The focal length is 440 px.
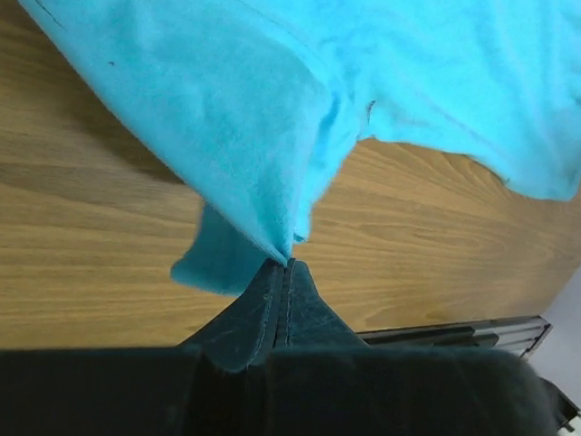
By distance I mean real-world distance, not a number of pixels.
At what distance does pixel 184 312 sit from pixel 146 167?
0.105 m

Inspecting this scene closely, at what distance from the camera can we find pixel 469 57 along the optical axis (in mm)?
287

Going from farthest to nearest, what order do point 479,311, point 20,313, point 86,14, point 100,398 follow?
point 479,311
point 20,313
point 86,14
point 100,398

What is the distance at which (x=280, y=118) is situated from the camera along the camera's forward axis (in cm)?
19.4

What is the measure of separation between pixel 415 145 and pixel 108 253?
0.698ft

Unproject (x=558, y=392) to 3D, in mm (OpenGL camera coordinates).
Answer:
(340, -223, -542)

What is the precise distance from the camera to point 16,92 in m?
0.164

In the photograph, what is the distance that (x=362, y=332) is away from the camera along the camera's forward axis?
421mm

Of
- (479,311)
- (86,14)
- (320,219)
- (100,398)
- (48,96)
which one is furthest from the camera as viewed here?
(479,311)

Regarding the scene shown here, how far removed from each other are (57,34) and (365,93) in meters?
0.158

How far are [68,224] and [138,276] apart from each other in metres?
0.050

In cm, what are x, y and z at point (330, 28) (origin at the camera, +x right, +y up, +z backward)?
(2.0, 9.4, -21.7)

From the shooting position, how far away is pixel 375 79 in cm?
24.6

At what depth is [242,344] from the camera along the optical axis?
0.256 ft

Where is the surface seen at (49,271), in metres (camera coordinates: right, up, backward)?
(-0.114, -0.026, -0.209)

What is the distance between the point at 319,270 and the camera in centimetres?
32.7

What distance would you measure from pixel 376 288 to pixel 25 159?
0.960 feet

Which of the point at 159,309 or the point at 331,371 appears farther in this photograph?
the point at 159,309

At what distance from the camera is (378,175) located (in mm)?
306

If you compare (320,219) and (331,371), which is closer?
(331,371)

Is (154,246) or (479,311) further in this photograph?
(479,311)

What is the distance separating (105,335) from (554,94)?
1.307 ft

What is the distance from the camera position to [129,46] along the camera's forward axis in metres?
0.157
